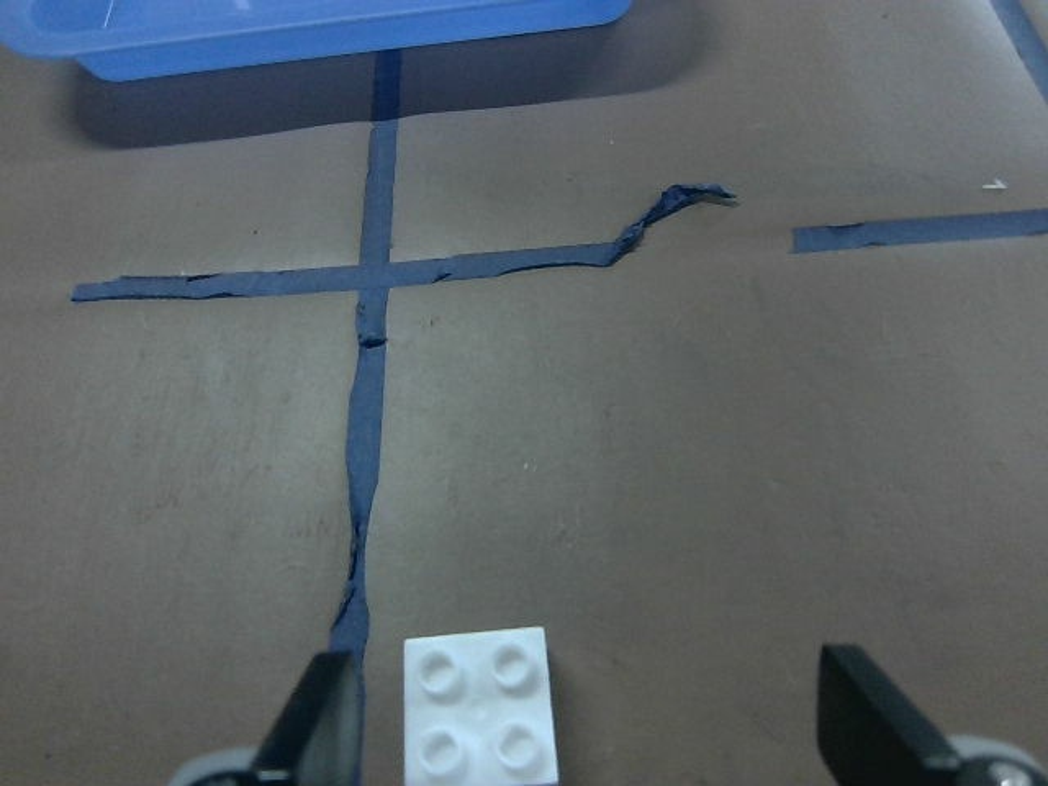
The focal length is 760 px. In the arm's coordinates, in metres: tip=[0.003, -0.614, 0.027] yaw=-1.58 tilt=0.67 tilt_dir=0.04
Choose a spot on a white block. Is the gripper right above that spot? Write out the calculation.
White block: at (478, 711)
Where the gripper would land: (583, 691)
Error right in the picture: about -0.023 m
Error up in the picture: about -0.007 m
Picture right, in the arm's axes = (cos(yaw), sin(yaw)) = (cos(-1.58), sin(-1.58)) = (-0.009, -1.000)
Picture up, in the arm's axes = (-sin(yaw), cos(yaw)) = (1.000, -0.009)
Move = error right * picture right + error up * picture up = -0.023 * (-0.009, -1.000) + (-0.007) * (1.000, -0.009) = (-0.007, 0.023) m
New position = tip + move = (0.003, -0.614) + (-0.007, 0.023) = (-0.004, -0.591) m
Distance to move = sqrt((-0.007)^2 + 0.023^2) = 0.024 m
Lined up (within 0.02 m)? 0.024 >= 0.02, so no
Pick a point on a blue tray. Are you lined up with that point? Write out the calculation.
Blue tray: at (125, 40)
Where the gripper would land: (583, 691)
Error right in the picture: about -0.149 m
Error up in the picture: about 0.213 m
Picture right, in the arm's axes = (cos(yaw), sin(yaw)) = (cos(-1.58), sin(-1.58)) = (-0.009, -1.000)
Picture up, in the arm's axes = (-sin(yaw), cos(yaw)) = (1.000, -0.009)
Move = error right * picture right + error up * picture up = -0.149 * (-0.009, -1.000) + 0.213 * (1.000, -0.009) = (0.214, 0.147) m
New position = tip + move = (0.003, -0.614) + (0.214, 0.147) = (0.217, -0.467) m
Distance to move = sqrt(0.214^2 + 0.147^2) = 0.260 m
Lined up (within 0.02 m)? 0.260 >= 0.02, so no
